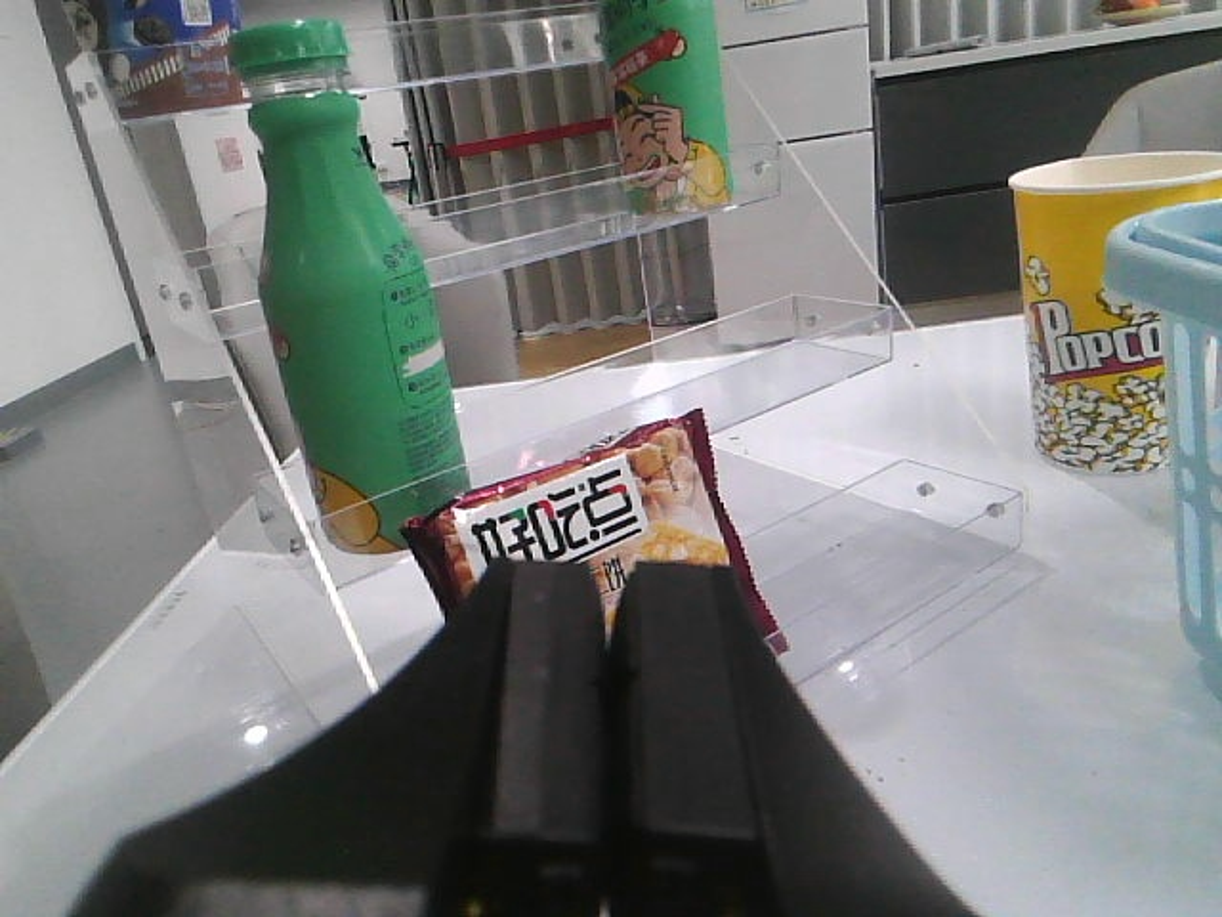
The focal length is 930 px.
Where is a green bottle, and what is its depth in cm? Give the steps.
Pixel: (346, 295)
Edge pixels: (262, 305), (423, 263)
Size in the image = √((423 − 262)² + (305 − 263)²) = 166 px
Real size ≈ 6.4 cm
Distance = focal length × real size / size in the image = 930 × 6.4 / 166 = 35.9 cm
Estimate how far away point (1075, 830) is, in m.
0.33
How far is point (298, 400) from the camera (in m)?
0.38
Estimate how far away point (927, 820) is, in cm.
34.4
